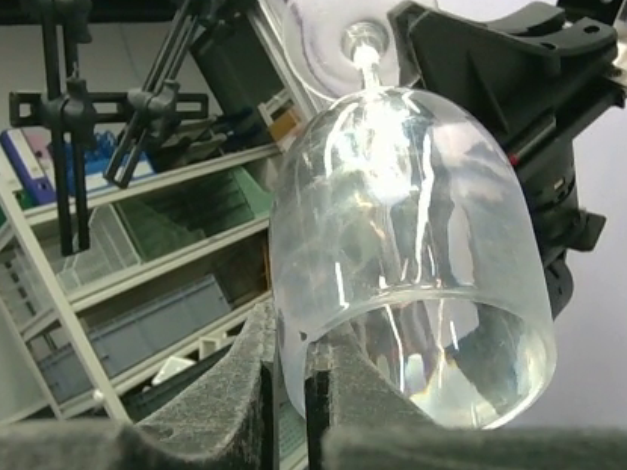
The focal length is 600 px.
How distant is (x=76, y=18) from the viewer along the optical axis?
0.553 metres

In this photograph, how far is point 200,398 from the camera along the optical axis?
0.287 feet

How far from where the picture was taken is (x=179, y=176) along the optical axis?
2.397 metres

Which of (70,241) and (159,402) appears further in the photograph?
(159,402)

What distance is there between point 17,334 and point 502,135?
2234mm

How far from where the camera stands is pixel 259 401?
0.087 m

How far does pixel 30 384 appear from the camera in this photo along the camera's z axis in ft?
7.402

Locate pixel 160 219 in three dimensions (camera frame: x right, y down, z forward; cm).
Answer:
(-61.0, -6.0, 240.2)

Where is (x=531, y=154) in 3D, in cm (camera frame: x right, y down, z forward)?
(10.6, -3.9, 28.6)

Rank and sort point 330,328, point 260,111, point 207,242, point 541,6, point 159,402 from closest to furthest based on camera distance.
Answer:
1. point 330,328
2. point 541,6
3. point 159,402
4. point 207,242
5. point 260,111

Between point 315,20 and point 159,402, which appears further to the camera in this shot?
point 159,402

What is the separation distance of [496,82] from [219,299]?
83.85 inches

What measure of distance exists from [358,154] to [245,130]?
9.129ft

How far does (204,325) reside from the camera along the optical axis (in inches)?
88.07

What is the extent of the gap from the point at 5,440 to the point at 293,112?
2490 mm

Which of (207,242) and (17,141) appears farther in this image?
(207,242)

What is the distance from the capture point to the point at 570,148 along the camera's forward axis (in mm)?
310

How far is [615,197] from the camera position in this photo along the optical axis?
2.030 feet

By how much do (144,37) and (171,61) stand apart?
8.673 feet

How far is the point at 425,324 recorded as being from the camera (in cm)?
15.4

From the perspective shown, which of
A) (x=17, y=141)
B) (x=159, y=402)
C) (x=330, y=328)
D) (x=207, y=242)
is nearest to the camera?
(x=330, y=328)

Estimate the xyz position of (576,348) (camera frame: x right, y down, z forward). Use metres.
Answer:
(0.315, 0.136, 0.701)

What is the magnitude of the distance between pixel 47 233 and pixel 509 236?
212.4cm
